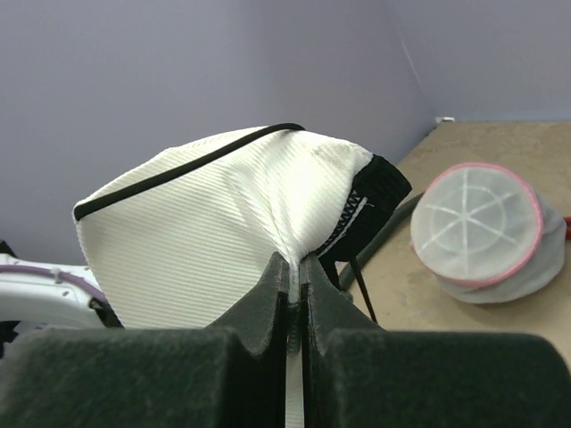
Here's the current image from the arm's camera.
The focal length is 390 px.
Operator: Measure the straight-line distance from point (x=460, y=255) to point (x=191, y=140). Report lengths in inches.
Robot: Just about 20.0 inches.
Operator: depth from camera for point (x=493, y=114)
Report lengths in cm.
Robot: About 81.3 centimeters from the camera.
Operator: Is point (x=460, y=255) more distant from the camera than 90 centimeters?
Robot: No
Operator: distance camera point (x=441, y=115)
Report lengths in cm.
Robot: Roughly 94.3 centimeters from the viewpoint.
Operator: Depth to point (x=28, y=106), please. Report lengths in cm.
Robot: Roughly 61.2 centimeters.
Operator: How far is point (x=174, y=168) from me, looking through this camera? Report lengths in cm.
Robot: About 15.3 centimeters from the camera.
